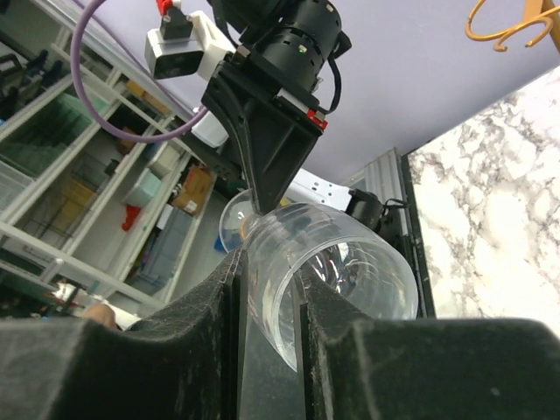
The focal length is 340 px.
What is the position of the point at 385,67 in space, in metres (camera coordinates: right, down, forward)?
(0.219, -0.308, 0.726)

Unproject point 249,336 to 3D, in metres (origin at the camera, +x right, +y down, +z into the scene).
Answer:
(-0.085, 0.322, 0.889)

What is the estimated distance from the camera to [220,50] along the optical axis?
27.5 centimetres

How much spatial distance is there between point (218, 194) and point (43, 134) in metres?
1.485

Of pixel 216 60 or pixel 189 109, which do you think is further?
pixel 189 109

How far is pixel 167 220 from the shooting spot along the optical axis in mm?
2384

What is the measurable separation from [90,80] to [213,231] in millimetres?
1470

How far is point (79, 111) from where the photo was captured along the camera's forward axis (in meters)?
2.339

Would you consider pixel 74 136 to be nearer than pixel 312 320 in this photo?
No

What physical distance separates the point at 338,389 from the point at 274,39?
31.5cm

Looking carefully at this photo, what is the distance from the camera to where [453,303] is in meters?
0.527

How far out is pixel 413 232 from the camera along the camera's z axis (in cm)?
67.0

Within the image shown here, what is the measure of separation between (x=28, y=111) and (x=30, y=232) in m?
0.764

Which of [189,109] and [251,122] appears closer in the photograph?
[251,122]

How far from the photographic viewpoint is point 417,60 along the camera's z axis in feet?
2.318

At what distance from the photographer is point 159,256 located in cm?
221.9

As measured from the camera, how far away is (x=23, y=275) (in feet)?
6.382

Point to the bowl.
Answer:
(350, 262)
